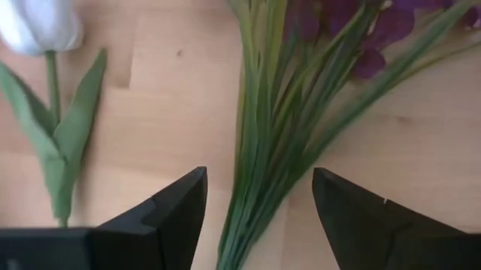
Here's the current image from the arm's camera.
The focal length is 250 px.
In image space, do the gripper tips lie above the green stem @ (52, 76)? No.
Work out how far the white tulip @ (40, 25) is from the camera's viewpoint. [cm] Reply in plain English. The depth is 11.6 centimetres.
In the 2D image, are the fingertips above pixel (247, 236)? Yes.
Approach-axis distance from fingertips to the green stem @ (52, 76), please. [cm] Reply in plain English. Approx. 4.1 centimetres.
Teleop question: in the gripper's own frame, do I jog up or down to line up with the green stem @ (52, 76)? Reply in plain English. It's up in the gripper's frame.
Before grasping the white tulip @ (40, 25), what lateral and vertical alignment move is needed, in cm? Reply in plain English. Correction is 10.7 centimetres left and 6.4 centimetres up.
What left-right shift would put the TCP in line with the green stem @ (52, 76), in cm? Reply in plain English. For the green stem @ (52, 76): 11.6 centimetres left.
